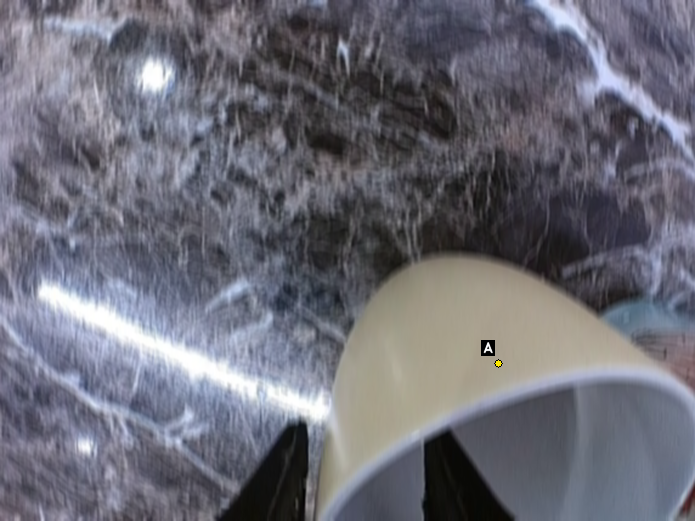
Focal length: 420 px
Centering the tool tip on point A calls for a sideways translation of 2.0 cm to the right.
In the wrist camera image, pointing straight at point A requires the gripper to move up.
